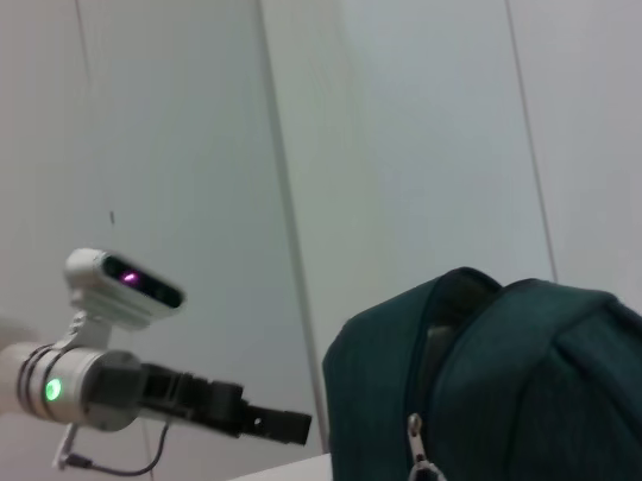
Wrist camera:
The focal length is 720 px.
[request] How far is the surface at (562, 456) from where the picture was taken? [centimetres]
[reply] 34.0 cm
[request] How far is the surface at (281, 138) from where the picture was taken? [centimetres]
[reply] 158.5 cm
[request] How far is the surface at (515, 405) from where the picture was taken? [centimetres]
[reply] 34.4 cm
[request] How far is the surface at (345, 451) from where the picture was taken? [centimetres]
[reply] 39.5 cm
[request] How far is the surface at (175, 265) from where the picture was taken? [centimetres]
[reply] 155.0 cm
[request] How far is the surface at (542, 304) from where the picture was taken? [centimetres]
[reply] 37.5 cm
